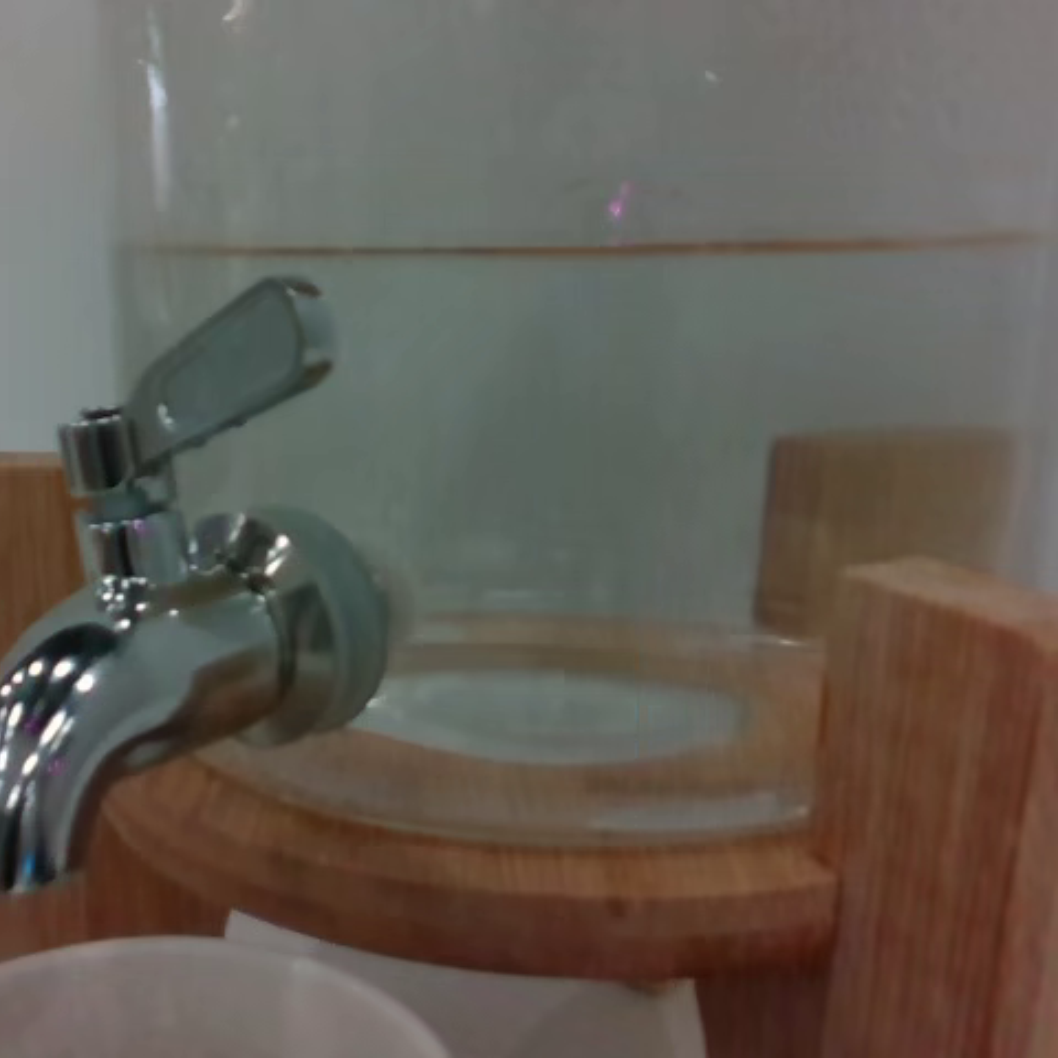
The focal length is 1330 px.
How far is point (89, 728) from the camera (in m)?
0.16
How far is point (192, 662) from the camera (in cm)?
17.1
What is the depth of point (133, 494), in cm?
16.8
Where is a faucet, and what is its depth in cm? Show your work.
Location: (144, 662)
Edge pixels: (58, 431), (224, 735)
Apparent size = √((224 - 58)² + (735 - 431)²) = 346 px
Actual size ≈ 4.5 cm
Depth = focal length × actual size / apparent size = 1330 × 4.5 / 346 = 17.3 cm
